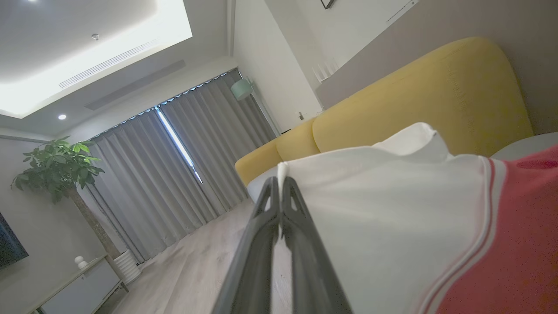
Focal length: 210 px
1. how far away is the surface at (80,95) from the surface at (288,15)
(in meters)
2.723 m.
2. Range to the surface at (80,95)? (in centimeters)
257.3 cm.
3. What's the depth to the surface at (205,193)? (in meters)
3.514 m.
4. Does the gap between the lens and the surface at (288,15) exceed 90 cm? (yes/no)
Yes.
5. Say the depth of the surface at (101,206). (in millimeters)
3157 mm.
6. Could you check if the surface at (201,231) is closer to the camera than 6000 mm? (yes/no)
Yes.
